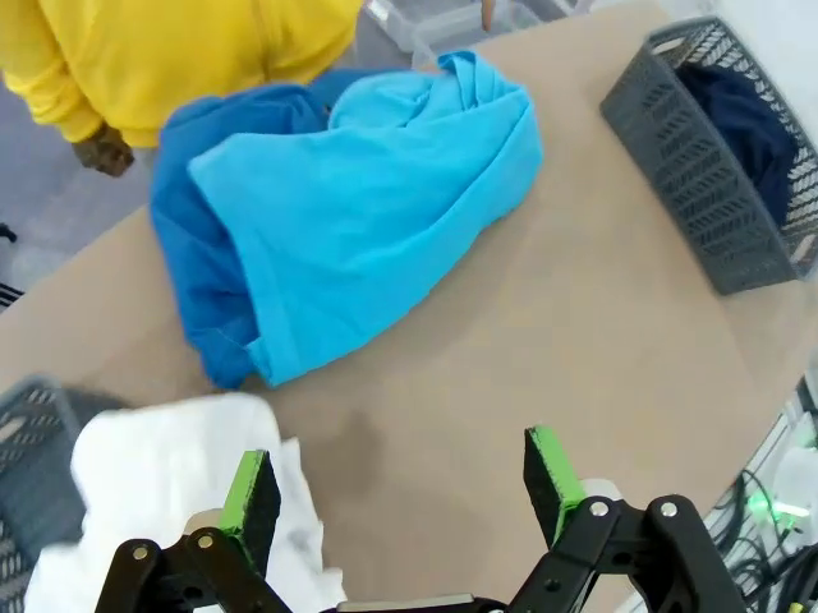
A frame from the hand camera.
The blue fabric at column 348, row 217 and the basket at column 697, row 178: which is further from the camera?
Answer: basket
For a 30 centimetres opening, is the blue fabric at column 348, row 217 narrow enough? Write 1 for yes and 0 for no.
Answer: 1
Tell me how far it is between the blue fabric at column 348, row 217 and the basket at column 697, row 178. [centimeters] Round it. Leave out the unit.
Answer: 36
